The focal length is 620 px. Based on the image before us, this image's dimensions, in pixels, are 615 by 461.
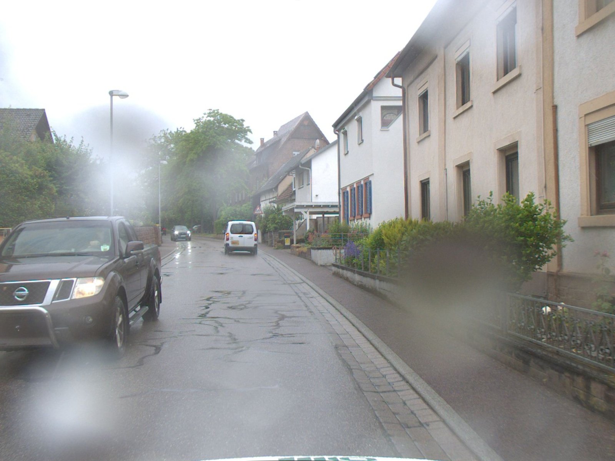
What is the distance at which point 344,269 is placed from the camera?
1789cm

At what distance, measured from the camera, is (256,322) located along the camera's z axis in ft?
33.8

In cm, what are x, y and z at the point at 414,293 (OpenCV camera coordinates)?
(179, 101, 1046)

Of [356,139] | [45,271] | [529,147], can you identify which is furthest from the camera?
[356,139]

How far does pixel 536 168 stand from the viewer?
1075 cm

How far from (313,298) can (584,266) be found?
641cm

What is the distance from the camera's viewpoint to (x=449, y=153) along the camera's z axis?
15.9 meters

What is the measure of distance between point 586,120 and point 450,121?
274 inches

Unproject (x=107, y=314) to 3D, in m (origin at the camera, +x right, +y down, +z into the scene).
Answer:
(-2.24, 0.89, 6.89)

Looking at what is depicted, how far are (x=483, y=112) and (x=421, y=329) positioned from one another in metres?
5.90

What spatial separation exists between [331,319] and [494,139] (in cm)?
507

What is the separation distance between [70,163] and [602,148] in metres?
22.1

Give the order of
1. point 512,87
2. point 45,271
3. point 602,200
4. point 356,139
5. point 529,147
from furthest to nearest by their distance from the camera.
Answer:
point 356,139, point 512,87, point 529,147, point 602,200, point 45,271

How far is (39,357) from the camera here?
6570 millimetres

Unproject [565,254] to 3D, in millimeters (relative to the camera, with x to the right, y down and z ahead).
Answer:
(4014, 362, 9738)

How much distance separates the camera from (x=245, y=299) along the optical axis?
1348 centimetres

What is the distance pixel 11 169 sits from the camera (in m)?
17.8

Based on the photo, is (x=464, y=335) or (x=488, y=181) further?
(x=488, y=181)

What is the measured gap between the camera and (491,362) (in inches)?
273

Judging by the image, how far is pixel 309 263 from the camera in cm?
2563

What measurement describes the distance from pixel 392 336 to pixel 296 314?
10.5ft

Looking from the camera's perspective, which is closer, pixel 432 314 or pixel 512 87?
pixel 432 314

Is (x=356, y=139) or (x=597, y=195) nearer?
(x=597, y=195)
